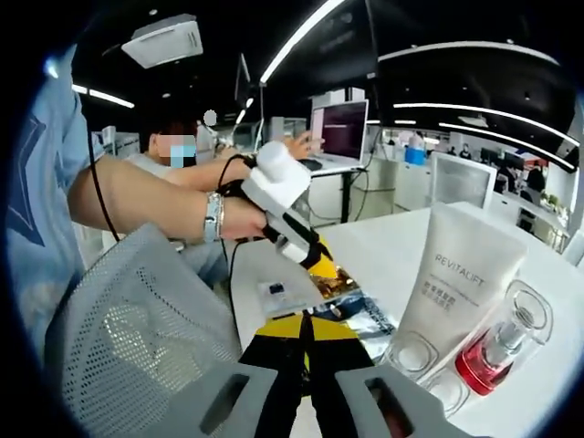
At what distance from the camera does the spot at (403, 99) appear?
Answer:
Maybe 12.1 feet.
From where the camera stands, is the spot at (411, 235) or the spot at (426, 132) closer?
Answer:
The spot at (411, 235), it seems.
i need the depth for the spot at (428, 131)
Answer:
About 12.9 feet.
the depth at the spot at (328, 188)?
Answer:
Approximately 6.7 feet.
Is the spot at (456, 221) nearer the camera than the spot at (446, 158) is? (yes/no)
Answer:
Yes
